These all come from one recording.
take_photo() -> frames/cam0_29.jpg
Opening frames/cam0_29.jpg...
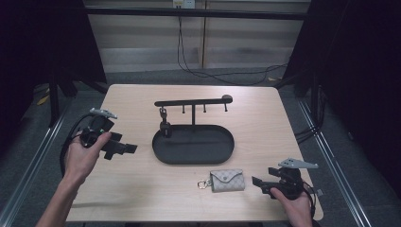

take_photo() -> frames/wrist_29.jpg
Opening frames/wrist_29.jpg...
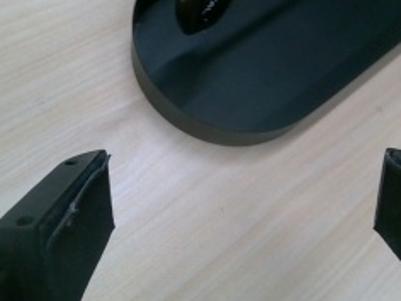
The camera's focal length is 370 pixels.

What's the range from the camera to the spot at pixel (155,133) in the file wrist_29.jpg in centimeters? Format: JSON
{"result_cm": 25.7}
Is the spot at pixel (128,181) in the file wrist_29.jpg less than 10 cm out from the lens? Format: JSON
{"result": false}
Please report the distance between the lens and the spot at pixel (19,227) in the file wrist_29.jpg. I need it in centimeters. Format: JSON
{"result_cm": 6.3}
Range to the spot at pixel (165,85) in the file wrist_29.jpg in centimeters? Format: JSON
{"result_cm": 26.7}
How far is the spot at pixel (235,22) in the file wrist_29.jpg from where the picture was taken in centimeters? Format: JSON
{"result_cm": 29.6}
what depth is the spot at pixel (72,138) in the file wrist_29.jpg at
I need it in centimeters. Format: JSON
{"result_cm": 24.5}
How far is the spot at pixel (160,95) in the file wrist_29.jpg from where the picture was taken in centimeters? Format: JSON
{"result_cm": 23.8}
